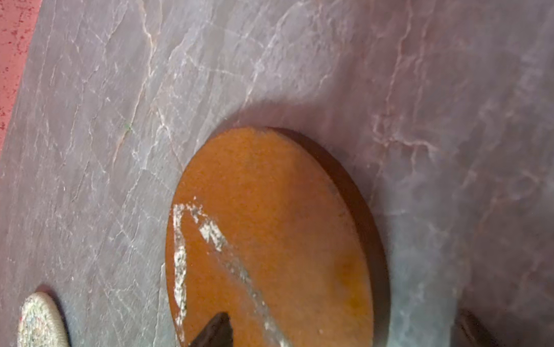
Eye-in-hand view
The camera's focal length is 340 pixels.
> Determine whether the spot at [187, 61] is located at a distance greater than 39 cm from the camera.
No
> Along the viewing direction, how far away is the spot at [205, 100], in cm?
17.1 cm
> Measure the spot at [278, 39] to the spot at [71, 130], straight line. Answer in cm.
21.2 cm
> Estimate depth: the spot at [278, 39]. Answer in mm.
136 mm
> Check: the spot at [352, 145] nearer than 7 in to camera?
Yes
